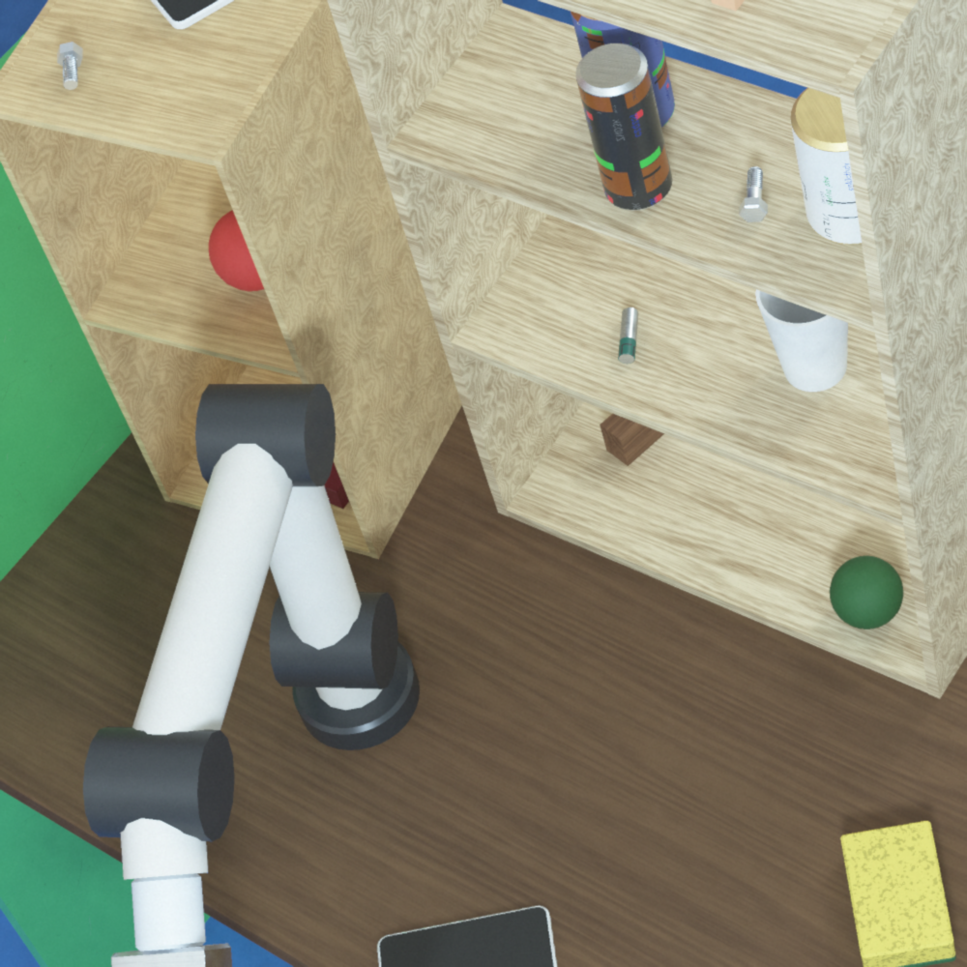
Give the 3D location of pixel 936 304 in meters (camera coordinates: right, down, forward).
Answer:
(0.337, -0.133, 2.200)

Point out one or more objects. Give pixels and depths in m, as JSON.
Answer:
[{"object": "battery", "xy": [628, 336], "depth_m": 2.482}, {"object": "bolt", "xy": [753, 198], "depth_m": 2.208}]

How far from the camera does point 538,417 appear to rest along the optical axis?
2720 millimetres

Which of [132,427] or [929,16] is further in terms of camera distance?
[132,427]

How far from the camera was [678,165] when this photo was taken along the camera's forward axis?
2268 millimetres

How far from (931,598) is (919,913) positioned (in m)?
0.26

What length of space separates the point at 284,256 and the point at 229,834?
52.2 cm

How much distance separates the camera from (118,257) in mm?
2639

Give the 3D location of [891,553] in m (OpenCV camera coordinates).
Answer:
(0.361, 0.062, 2.618)

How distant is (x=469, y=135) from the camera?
233.0 centimetres

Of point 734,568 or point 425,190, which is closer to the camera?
point 425,190

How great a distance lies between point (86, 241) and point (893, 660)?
0.79 meters

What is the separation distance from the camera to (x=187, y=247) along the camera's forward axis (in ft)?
8.65

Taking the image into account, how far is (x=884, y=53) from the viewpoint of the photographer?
195.9cm

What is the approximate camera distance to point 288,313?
8.098ft

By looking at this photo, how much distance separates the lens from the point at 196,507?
2.81 meters

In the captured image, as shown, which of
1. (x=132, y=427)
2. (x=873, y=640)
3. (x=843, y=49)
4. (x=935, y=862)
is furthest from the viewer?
(x=132, y=427)

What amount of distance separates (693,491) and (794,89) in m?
1.38
